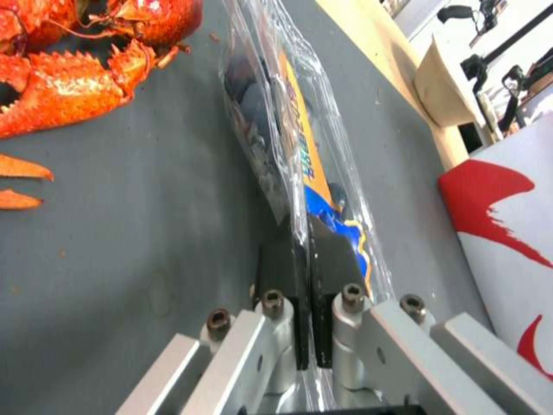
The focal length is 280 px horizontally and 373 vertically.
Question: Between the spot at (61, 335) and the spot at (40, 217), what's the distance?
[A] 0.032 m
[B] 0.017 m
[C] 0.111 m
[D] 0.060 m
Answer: A

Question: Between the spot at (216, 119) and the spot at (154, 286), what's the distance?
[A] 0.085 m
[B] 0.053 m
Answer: A

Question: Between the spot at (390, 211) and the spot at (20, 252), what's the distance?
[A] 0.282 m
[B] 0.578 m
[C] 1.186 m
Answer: A

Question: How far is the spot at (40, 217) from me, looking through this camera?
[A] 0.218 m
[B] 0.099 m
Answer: B

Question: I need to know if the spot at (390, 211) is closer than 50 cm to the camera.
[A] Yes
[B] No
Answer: A

